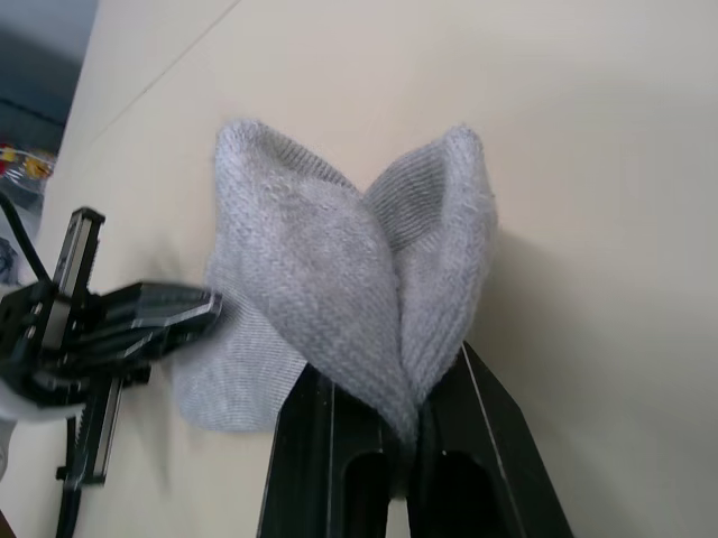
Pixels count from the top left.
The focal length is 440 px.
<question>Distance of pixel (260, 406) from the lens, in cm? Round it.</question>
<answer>15 cm</answer>
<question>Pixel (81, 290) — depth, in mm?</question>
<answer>209 mm</answer>
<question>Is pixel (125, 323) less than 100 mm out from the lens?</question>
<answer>no</answer>
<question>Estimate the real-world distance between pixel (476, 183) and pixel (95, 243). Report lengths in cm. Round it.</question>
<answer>22 cm</answer>
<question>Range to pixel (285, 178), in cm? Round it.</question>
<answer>8 cm</answer>
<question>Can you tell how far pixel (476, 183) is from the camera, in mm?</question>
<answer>71 mm</answer>
